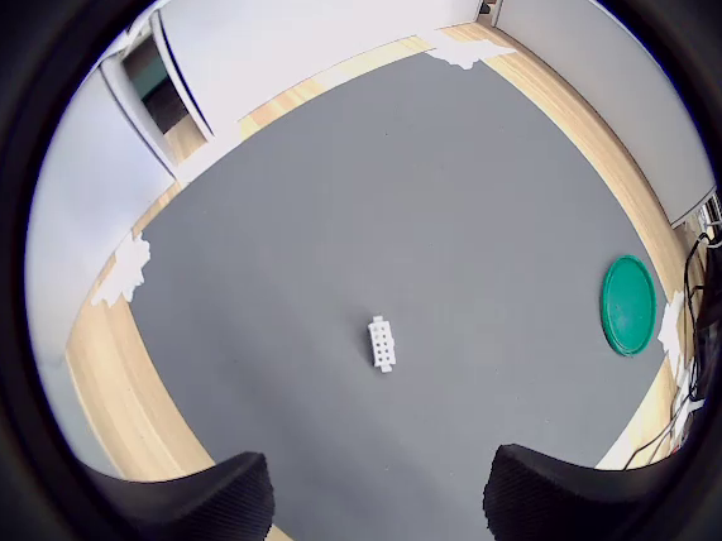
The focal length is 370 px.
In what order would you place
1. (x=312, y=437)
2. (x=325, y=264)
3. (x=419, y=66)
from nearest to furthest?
1. (x=312, y=437)
2. (x=325, y=264)
3. (x=419, y=66)

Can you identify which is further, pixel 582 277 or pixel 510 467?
pixel 582 277

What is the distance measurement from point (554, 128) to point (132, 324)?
40.3 cm

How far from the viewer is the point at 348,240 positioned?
0.227 meters

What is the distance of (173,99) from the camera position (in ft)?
0.902

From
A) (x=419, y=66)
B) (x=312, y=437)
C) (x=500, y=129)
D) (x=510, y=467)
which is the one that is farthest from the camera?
(x=419, y=66)

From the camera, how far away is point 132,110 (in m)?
0.144

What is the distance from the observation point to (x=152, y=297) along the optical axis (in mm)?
222

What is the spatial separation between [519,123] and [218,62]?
249 mm

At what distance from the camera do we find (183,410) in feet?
0.659

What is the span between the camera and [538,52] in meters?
0.277

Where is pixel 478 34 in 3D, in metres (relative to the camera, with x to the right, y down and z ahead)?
(0.133, -0.281, 0.294)

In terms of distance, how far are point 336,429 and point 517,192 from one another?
0.203 m

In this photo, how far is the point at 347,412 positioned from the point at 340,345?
4.2 centimetres

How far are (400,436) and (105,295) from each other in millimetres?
273

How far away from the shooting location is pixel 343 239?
0.745 feet

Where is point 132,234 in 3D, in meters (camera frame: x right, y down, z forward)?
(-0.201, -0.032, 0.237)

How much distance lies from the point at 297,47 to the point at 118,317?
0.269 metres

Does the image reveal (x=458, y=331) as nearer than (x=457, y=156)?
Yes

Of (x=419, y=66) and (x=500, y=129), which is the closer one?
(x=500, y=129)

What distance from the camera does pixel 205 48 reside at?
0.154 meters

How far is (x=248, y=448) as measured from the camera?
19.4 cm

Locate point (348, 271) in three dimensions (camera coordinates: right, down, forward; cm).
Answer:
(-0.8, 0.0, 22.2)
